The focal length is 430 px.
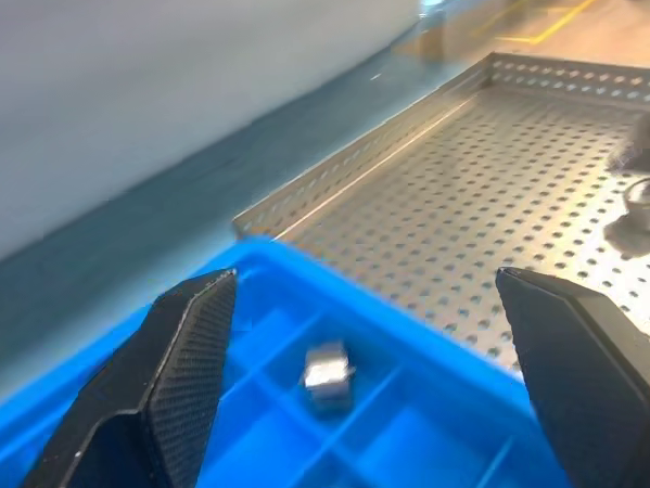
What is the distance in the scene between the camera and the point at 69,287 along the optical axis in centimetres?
38.1

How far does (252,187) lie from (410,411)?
12.17 inches

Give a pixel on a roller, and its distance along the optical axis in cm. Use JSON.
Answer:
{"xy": [328, 371], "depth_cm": 20.6}

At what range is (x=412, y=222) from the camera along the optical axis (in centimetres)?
35.9

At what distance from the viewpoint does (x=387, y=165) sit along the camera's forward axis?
0.437 m

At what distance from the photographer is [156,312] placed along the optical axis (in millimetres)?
76

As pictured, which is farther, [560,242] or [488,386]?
[560,242]

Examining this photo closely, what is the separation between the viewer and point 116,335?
0.219m

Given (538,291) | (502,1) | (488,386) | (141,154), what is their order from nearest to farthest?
(538,291)
(488,386)
(141,154)
(502,1)

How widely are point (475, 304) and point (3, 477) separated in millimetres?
269

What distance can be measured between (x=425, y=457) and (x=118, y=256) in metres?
0.334

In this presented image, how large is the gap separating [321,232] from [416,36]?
52.7 centimetres

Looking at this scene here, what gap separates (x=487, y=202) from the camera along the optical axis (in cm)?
35.9

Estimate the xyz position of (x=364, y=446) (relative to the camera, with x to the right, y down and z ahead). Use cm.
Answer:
(1.8, 9.6, 20.0)

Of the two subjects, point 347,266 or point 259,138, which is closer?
point 347,266

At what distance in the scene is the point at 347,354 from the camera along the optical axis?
0.747 ft

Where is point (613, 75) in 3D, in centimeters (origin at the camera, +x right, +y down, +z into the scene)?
(29.6, -17.4, 43.2)

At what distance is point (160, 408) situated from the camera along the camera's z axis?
62mm
